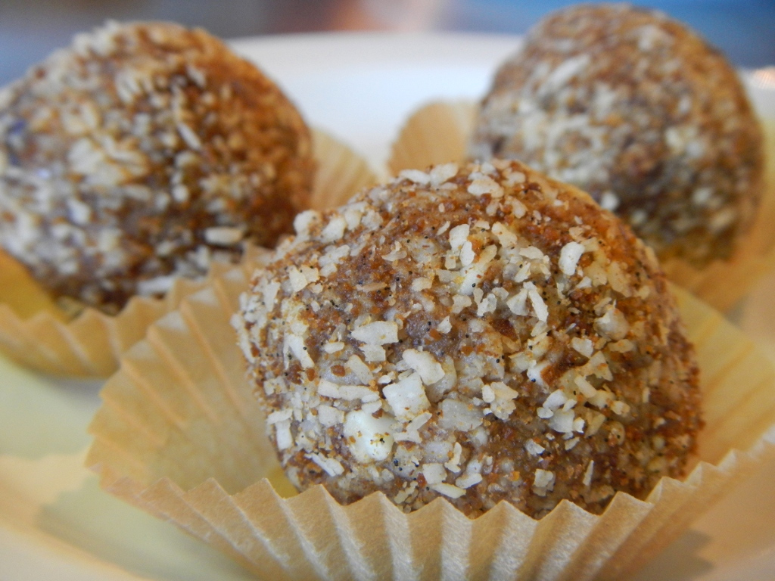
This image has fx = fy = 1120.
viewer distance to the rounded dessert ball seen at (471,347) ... 82 millimetres
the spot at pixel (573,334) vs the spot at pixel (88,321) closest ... the spot at pixel (573,334)
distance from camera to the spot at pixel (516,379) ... 82 millimetres
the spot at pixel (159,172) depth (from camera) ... 111 millimetres
